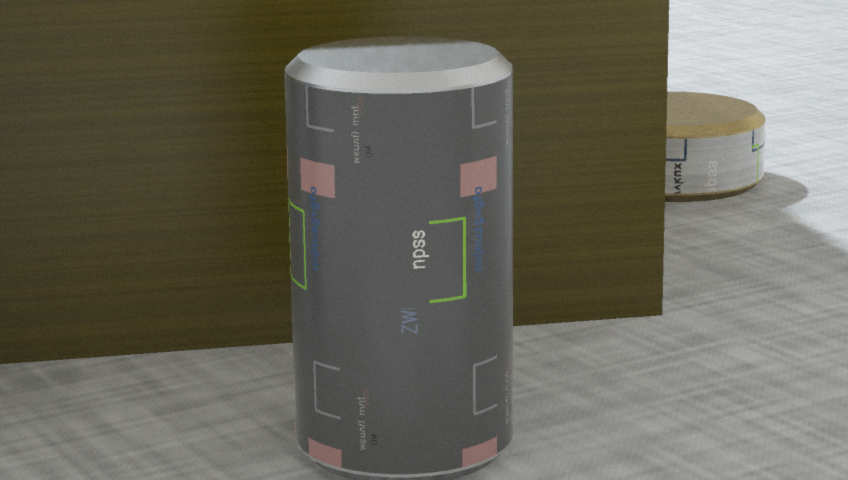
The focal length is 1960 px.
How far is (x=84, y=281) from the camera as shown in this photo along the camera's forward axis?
0.675m

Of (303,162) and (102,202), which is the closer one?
(303,162)

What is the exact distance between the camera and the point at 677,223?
84.4 cm

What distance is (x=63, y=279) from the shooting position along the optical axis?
674 mm

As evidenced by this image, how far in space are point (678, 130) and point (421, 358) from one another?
0.341 metres

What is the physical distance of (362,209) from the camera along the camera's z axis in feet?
1.790

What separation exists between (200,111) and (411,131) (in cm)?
14.9

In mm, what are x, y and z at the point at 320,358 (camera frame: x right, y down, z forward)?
(-30, 34, 566)

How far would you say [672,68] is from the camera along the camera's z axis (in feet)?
3.882

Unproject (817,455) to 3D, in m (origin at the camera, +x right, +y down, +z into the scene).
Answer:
(0.118, 0.065, 0.589)

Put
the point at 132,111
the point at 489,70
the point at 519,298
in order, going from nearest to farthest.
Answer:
1. the point at 489,70
2. the point at 132,111
3. the point at 519,298

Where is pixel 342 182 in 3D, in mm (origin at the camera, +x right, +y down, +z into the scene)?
(-23, -16, 546)

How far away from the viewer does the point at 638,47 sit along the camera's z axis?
69.2cm

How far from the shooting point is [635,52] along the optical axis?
69.2 cm

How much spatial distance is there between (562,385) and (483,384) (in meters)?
0.087

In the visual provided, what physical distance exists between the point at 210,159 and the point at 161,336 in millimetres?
66

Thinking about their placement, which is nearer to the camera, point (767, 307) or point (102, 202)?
point (102, 202)

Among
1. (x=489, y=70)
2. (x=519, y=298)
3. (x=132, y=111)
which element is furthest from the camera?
(x=519, y=298)

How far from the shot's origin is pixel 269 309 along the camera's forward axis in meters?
0.691

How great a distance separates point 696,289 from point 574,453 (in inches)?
6.91

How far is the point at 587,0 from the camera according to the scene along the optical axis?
0.684 meters

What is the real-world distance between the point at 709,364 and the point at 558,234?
0.248 ft

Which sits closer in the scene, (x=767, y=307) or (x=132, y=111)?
(x=132, y=111)
